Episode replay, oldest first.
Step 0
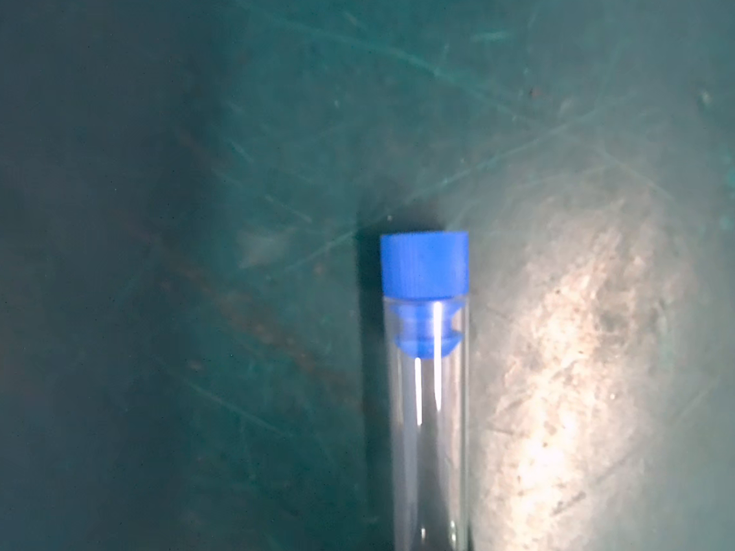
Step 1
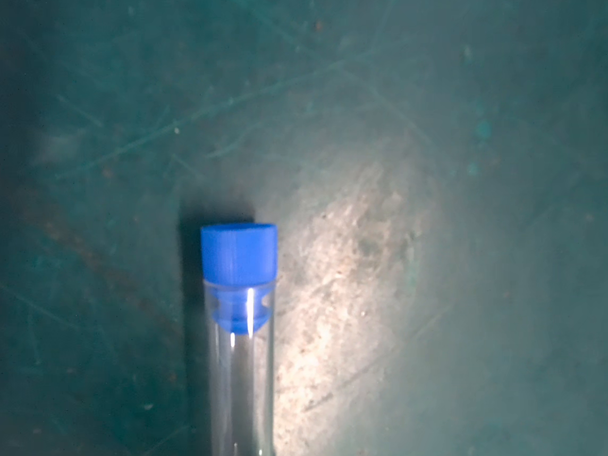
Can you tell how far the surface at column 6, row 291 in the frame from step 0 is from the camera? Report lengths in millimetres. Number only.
86
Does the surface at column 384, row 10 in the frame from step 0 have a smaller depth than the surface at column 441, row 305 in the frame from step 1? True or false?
true
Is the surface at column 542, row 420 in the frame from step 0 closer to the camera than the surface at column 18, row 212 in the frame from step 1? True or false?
false
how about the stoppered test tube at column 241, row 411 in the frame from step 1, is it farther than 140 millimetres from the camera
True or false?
false
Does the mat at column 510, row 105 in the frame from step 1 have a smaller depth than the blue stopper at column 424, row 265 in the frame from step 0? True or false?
false
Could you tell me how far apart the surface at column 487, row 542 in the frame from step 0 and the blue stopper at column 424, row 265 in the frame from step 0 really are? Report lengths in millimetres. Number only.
61
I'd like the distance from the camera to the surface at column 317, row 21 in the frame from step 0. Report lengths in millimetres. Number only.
78
